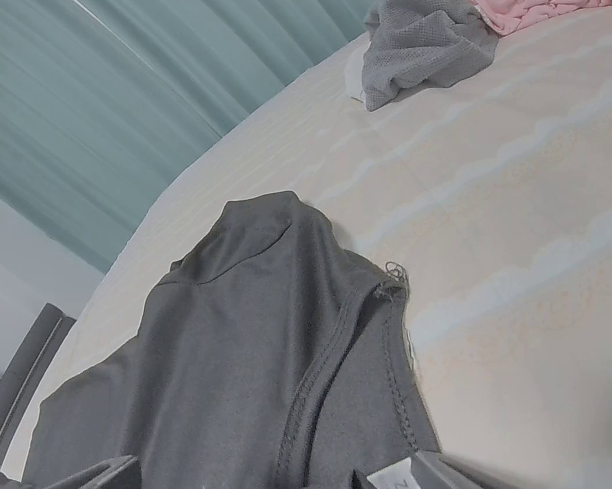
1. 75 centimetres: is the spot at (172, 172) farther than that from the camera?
yes
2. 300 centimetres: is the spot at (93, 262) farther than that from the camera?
no
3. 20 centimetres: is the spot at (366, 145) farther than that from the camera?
yes
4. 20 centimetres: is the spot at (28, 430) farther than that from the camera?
yes
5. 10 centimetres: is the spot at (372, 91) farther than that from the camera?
yes
